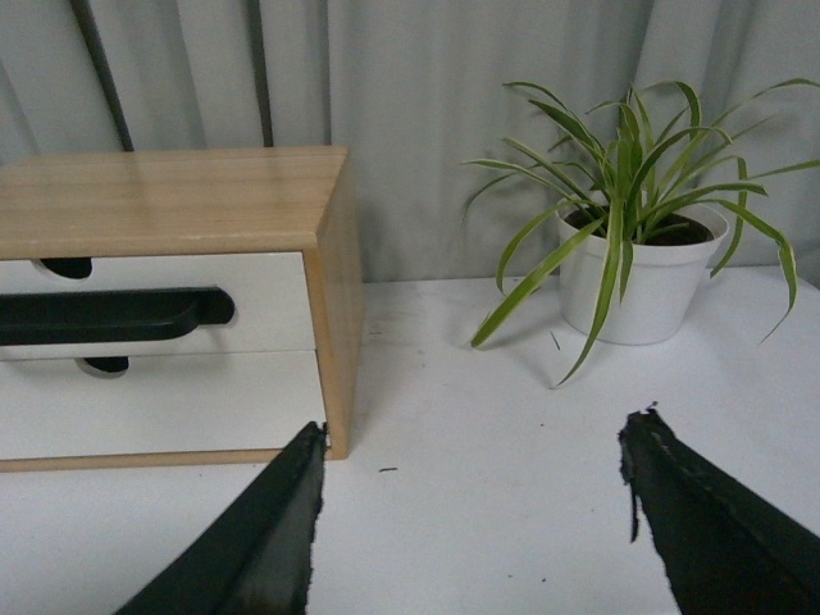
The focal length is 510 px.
For alignment with the black bar handle near <158, 313>, the direction of travel is left.
For alignment with the drawer near <183, 402>, the direction of travel is left.
From the look of it, the drawer near <183, 402> is 0.393 m from the camera.
